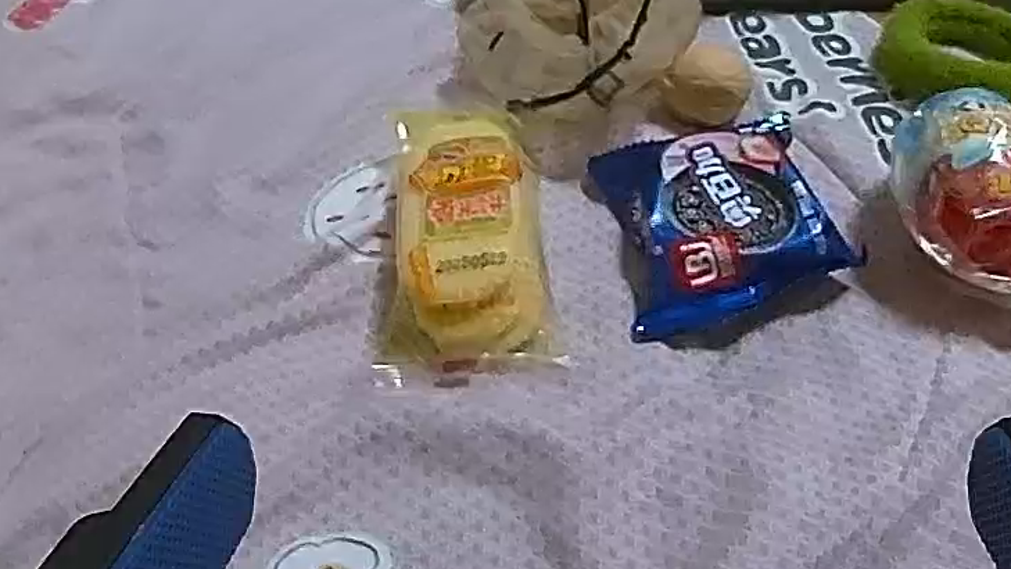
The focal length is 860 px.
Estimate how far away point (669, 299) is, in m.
0.255
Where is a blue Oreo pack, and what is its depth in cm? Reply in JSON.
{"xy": [720, 226], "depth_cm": 26.1}
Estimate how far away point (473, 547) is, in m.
0.199
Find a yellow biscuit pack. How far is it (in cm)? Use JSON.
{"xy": [470, 247], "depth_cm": 24.5}
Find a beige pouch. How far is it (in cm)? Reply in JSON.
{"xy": [574, 25], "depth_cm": 32.6}
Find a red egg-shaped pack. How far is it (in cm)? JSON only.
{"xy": [983, 213], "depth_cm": 23.1}
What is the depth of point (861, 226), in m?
0.281
